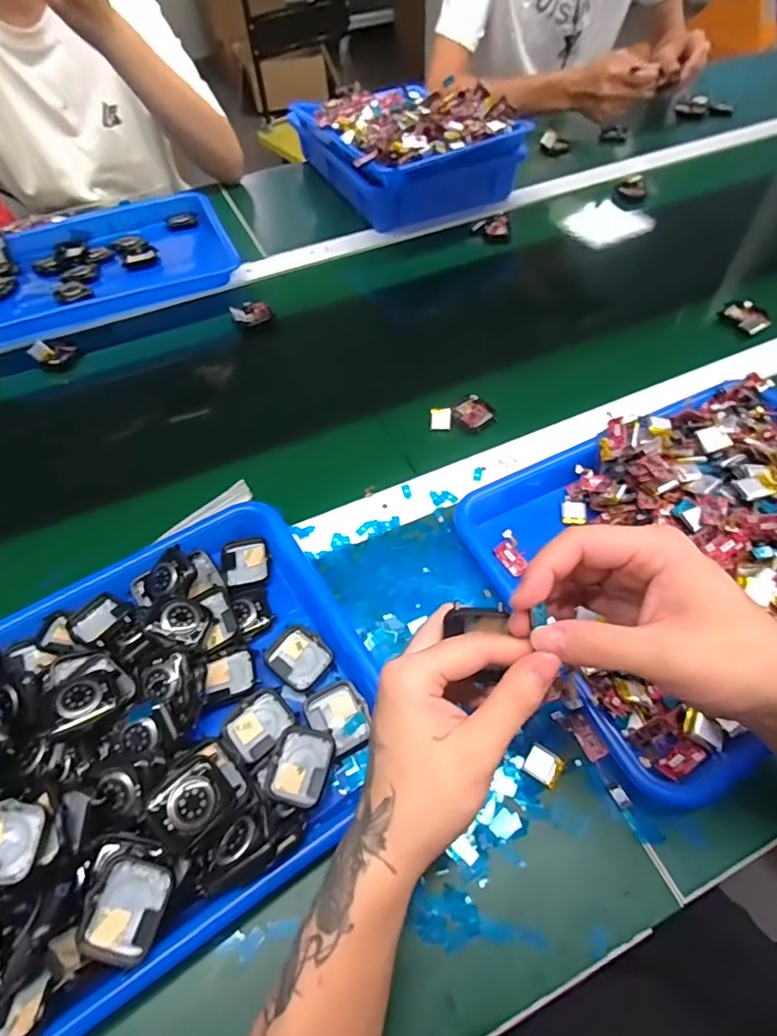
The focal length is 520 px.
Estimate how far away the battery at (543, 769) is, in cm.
32.7
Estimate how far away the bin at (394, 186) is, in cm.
77.1
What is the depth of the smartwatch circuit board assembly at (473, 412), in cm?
51.7
